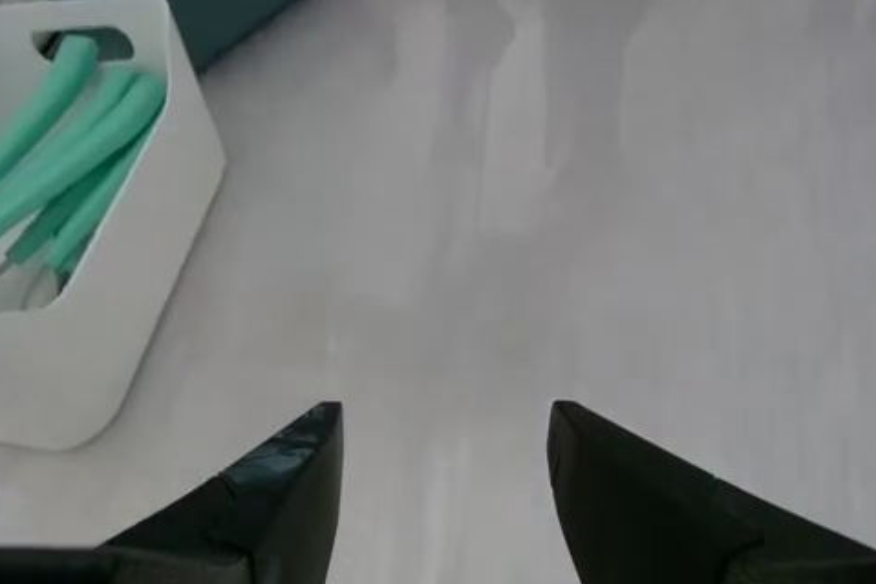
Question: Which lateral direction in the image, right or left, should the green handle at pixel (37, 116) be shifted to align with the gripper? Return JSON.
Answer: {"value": "right"}

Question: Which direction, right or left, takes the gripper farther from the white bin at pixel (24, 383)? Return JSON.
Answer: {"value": "right"}

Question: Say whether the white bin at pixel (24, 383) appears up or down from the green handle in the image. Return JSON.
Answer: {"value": "down"}

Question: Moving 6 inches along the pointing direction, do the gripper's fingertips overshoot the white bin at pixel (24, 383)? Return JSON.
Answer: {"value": true}

